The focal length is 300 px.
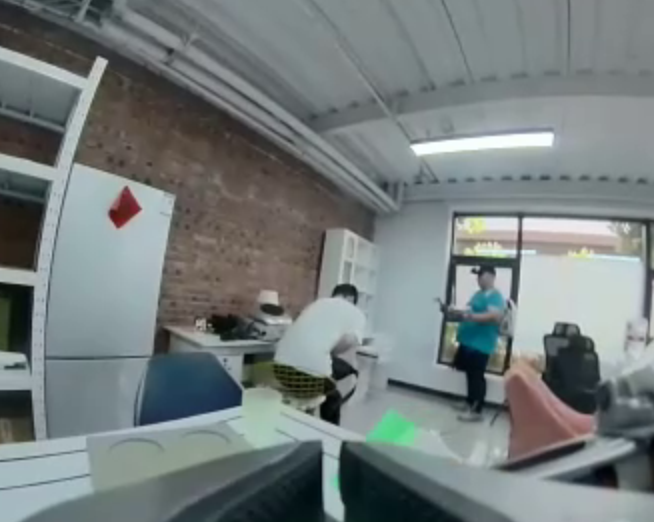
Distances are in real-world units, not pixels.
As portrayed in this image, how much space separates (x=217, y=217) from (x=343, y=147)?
1867 mm

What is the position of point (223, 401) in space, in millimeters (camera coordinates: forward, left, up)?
(1074, 414, -548)

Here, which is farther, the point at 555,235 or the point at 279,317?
the point at 555,235

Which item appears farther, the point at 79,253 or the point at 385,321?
the point at 385,321

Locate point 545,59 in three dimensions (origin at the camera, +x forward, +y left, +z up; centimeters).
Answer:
(171.7, -155.5, 150.6)

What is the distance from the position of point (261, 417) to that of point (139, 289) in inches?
46.41

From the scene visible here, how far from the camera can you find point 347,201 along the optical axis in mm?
4090

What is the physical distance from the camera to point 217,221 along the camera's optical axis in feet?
8.022

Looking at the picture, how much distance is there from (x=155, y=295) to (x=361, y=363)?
2.316 metres

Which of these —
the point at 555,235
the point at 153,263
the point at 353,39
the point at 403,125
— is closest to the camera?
the point at 153,263

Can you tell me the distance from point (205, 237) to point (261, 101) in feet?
3.834

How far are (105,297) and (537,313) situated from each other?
4558 millimetres

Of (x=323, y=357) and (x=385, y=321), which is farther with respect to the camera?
(x=385, y=321)

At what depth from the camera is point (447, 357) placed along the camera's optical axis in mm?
3776

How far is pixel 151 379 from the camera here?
893 millimetres

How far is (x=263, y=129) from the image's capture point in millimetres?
2634

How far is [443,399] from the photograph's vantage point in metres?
3.591

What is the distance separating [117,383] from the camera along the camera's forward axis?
1247mm

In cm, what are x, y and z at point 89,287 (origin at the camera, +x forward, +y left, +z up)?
(116.2, 108.4, -9.5)

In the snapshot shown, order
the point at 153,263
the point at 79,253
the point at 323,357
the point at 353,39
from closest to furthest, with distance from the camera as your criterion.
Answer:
1. the point at 79,253
2. the point at 153,263
3. the point at 323,357
4. the point at 353,39

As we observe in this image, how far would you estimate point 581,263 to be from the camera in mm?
3326

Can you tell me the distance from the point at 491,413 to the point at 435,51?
12.440ft

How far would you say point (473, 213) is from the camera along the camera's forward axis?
13.537 feet
